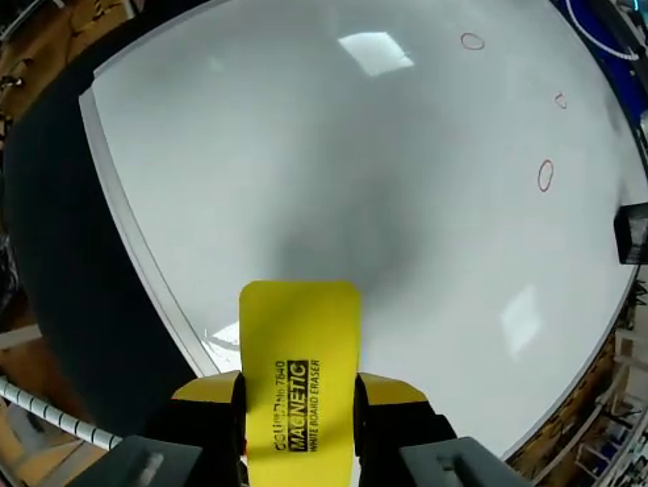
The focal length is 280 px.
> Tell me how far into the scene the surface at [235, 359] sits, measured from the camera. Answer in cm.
17.0 centimetres
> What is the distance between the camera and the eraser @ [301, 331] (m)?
0.094 metres
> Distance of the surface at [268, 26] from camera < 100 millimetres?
no
